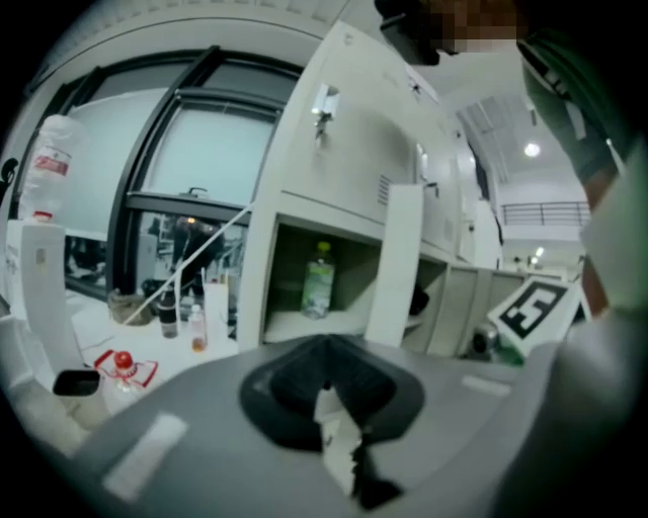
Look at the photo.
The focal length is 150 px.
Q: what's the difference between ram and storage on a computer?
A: RAM holds data temporarily while programs are running, while storage keeps files even when the power is off.
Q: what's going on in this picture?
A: A wide-angle camera looks past a gripper at white lockers with a bottle in an open compartment, with windows and more bottles on the left and a person partly in view on the right.
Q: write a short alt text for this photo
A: A fisheye view of a room with white lockers, a window and several bottles.
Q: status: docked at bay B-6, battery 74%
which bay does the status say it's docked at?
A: B-6
Q: Between the spot at (x=232, y=240) and the bottle located at (x=316, y=279), how far is it?
A: 27.3 inches.
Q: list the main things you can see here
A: lockers, bottles, windows, a black and white marker, part of a person
